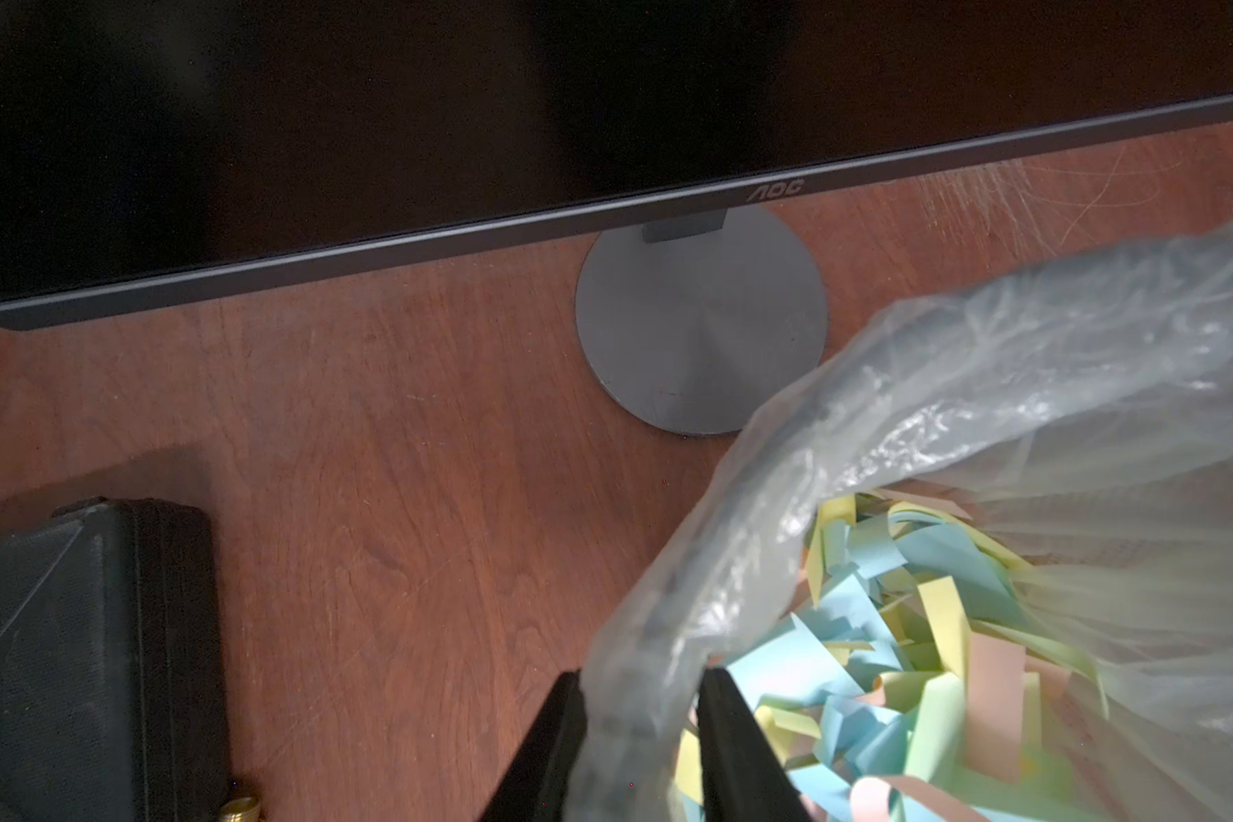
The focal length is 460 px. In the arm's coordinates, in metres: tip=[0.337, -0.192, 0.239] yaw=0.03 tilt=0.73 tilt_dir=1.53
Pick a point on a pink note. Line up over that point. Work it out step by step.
Pink note: pixel (993, 723)
Spot straight below the gripper: (650, 675)
Error right in the picture ≈ 0.140 m
Error up in the picture ≈ -0.040 m
Picture right, in the arm's axes = (cos(yaw), sin(yaw)) = (cos(0.03), sin(0.03)) = (1.000, 0.030)
Picture up, in the arm's axes = (-sin(yaw), cos(yaw)) = (-0.030, 1.000)
Move = error right × picture right + error up × picture up = 0.140 × (1.000, 0.030) + (-0.040) × (-0.030, 1.000) = (0.141, -0.036) m
Target = tip + move = (0.337, -0.192) + (0.141, -0.036) = (0.478, -0.228) m
Length of the move = √(0.141² + (-0.036)²) = 0.146 m
Lined up before the move (within 0.02 m)? 0.146 ≥ 0.02, so no
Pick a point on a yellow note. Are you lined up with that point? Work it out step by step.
Yellow note: pixel (942, 606)
Spot straight below the gripper: (650, 675)
Error right in the picture ≈ 0.123 m
Error up in the picture ≈ 0.001 m
Picture right, in the arm's axes = (cos(yaw), sin(yaw)) = (cos(0.03), sin(0.03)) = (1.000, 0.030)
Picture up, in the arm's axes = (-sin(yaw), cos(yaw)) = (-0.030, 1.000)
Move = error right × picture right + error up × picture up = 0.123 × (1.000, 0.030) + 0.001 × (-0.030, 1.000) = (0.123, 0.005) m
Target = tip + move = (0.337, -0.192) + (0.123, 0.005) = (0.460, -0.187) m
Length of the move = √(0.123² + 0.005²) = 0.123 m
Lined up (within 0.02 m)? 0.123 ≥ 0.02, so no
